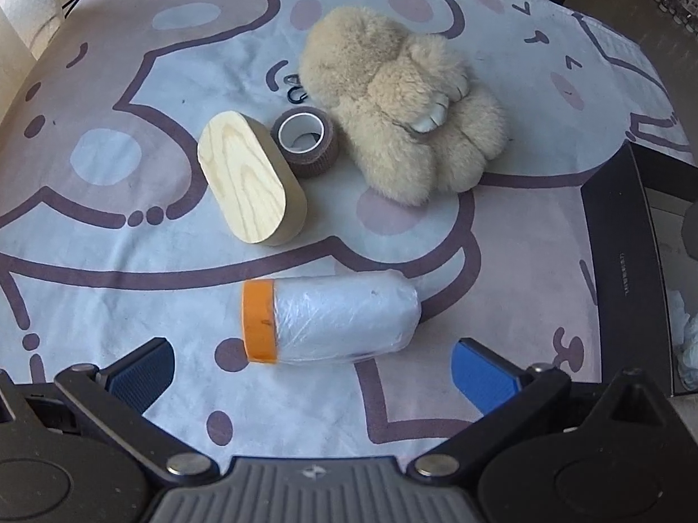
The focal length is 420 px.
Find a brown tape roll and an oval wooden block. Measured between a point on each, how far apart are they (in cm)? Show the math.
Brown tape roll: pixel (306, 139), depth ~ 26.2 cm
Oval wooden block: pixel (248, 184), depth ~ 23.9 cm
Difference across the image ~ 4.6 cm
Depth difference = 26.2 - 23.9 = 2.3 cm
Straight-line distance = sqrt(difference across the image**2 + depth difference**2) = sqrt(4.6**2 + 2.3**2) = 5.1 cm
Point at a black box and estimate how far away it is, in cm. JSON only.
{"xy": [612, 228], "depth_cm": 24.3}
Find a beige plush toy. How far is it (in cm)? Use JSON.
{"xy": [404, 108], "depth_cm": 23.1}
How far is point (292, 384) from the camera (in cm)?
22.7
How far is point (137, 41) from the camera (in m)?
0.328
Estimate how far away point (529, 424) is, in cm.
7.2
